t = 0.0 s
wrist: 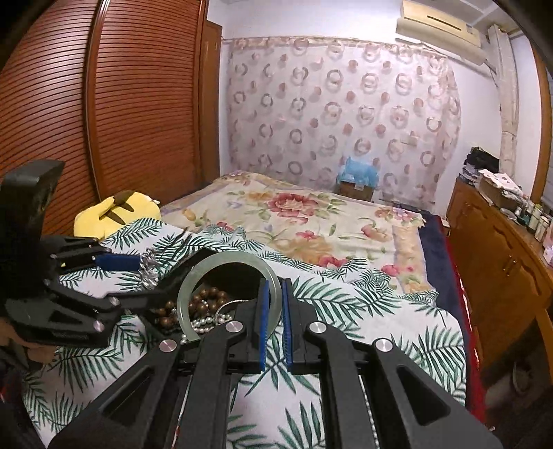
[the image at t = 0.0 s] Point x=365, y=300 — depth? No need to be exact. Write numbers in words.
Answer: ten inches
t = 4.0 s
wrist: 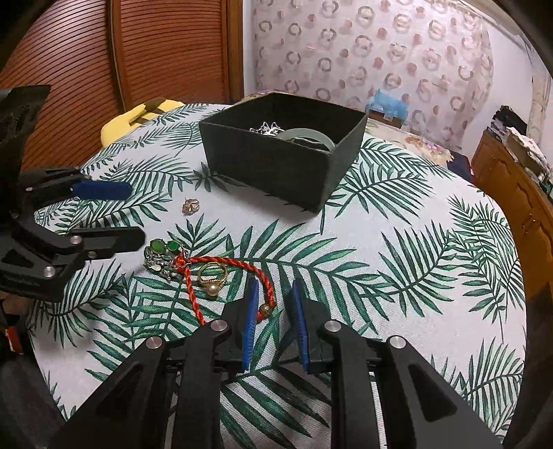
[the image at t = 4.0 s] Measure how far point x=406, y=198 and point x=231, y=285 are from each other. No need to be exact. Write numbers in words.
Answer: seven inches
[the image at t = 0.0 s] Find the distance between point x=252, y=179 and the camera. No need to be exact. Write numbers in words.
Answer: fifty-five inches
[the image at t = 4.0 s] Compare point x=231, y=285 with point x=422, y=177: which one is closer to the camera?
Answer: point x=231, y=285
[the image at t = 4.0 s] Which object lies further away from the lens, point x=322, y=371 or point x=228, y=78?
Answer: point x=228, y=78
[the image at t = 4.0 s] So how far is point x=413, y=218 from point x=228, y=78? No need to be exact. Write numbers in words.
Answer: fifty-six inches
